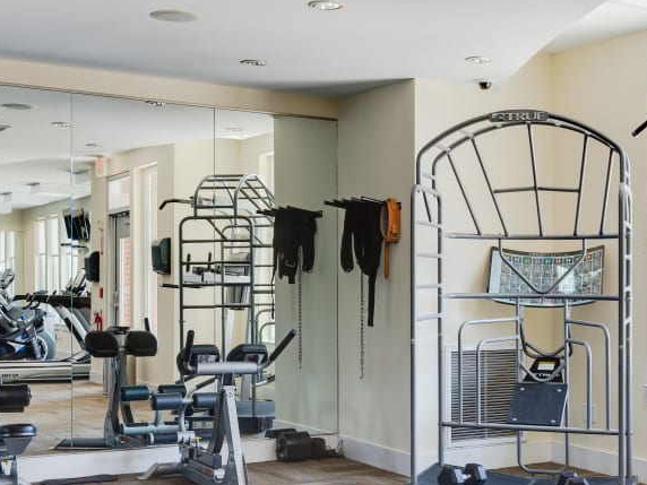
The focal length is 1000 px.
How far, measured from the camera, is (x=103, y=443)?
20.0 feet

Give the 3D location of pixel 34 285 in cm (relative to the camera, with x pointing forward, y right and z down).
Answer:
(600, -167, 25)

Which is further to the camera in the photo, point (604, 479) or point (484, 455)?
point (484, 455)

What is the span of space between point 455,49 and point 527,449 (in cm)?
267

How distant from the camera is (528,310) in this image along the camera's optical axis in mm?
6367

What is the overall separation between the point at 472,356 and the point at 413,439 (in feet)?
3.96

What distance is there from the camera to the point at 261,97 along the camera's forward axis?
21.6ft

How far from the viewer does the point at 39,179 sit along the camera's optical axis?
6009 millimetres

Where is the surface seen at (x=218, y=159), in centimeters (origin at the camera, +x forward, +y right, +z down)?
(639, -65, -52)

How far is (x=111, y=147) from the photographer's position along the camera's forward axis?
6095 mm

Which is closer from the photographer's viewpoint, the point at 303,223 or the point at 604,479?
the point at 604,479

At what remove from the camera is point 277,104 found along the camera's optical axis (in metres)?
6.61

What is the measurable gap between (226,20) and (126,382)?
7.95 feet

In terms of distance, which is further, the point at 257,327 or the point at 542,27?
the point at 257,327

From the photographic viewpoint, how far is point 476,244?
6.21 m

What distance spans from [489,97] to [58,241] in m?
2.77

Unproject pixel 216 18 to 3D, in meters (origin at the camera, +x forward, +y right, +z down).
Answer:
(4.78, -0.50, -1.05)

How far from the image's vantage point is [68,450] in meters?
6.02

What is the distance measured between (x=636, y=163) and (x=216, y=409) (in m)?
2.85

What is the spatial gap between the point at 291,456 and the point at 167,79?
2.49 meters

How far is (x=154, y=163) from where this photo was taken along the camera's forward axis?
6205 mm
